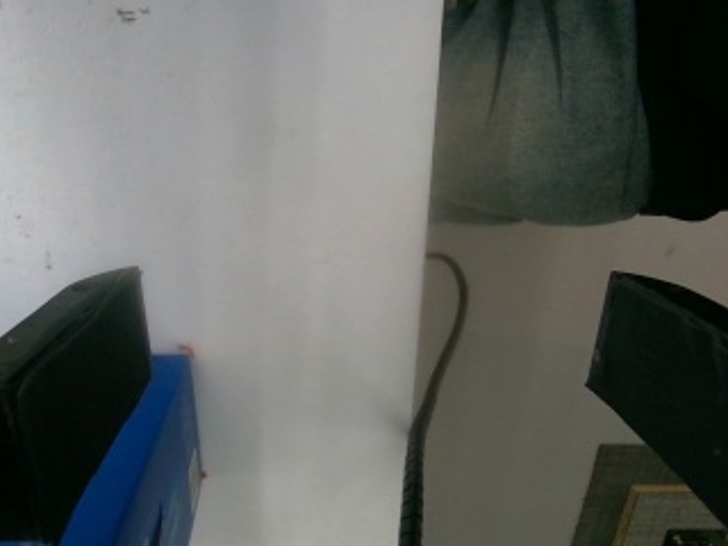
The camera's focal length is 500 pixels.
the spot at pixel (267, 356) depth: 312 mm
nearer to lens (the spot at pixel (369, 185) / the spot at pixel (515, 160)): the spot at pixel (369, 185)
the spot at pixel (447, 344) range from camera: 1062 mm
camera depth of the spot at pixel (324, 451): 341 mm
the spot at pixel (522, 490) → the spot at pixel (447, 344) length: 468 mm
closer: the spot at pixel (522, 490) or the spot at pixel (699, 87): the spot at pixel (699, 87)
